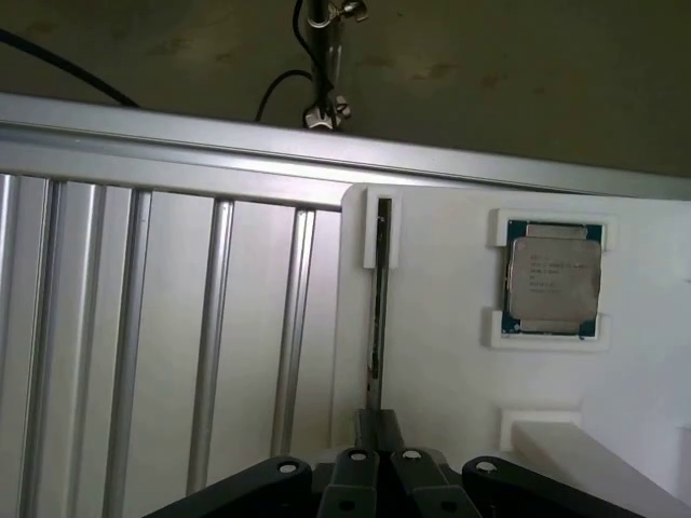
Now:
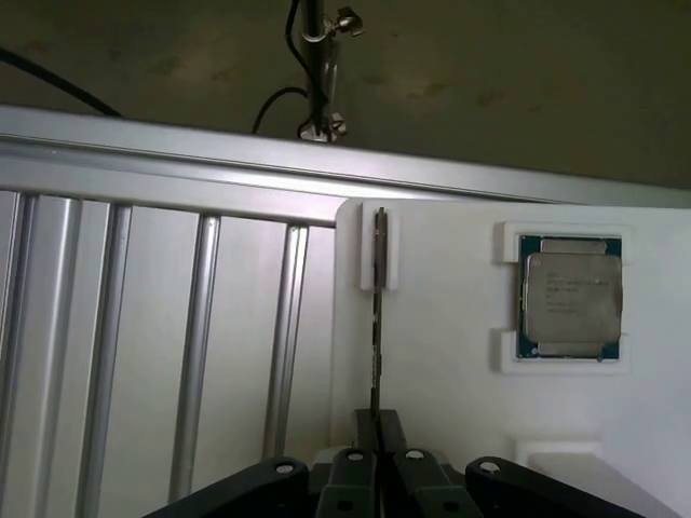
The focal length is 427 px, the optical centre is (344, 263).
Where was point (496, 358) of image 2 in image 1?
[486, 335]
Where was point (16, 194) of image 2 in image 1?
[45, 181]
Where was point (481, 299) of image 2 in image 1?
[474, 279]
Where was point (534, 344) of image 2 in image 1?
[517, 321]
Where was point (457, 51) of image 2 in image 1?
[462, 32]
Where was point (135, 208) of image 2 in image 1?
[155, 193]
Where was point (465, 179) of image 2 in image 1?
[462, 168]
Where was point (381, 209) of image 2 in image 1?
[384, 195]
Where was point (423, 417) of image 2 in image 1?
[419, 386]
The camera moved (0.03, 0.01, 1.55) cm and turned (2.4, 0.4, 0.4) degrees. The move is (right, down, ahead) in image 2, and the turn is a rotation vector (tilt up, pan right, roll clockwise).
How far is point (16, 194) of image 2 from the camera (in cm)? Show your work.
In image 1: (45, 181)
Lens distortion: small
Without the rotation = (45, 181) rotated by (-2.4, -0.4, -0.4) degrees = (42, 201)
Disparity in x = 42 − 16 = 26 px
Pixels from centre = 42 − 344 = -302 px
Depth = (focal length × move right − pixels from centre × move ahead) / disparity = (427 × 0.03 − (-302) × 1.55) / 26 = (12.81 − (-468.1)) / 26 = 480.91 / 26 = 18.5 cm
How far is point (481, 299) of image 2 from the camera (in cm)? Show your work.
In image 1: (474, 279)
Lens distortion: small
Without the rotation = (474, 279) rotated by (-2.4, -0.4, -0.4) degrees = (471, 296)
Disparity in x = 471 − 481 = -10 px
Pixels from centre = 471 − 344 = 127 px
Depth = (focal length × move right − pixels from centre × move ahead) / disparity = (427 × 0.03 − 127 × 1.55) / (-10) = (12.81 − 196.85) / (-10) = -184.04 / (-10) = 18.4 cm
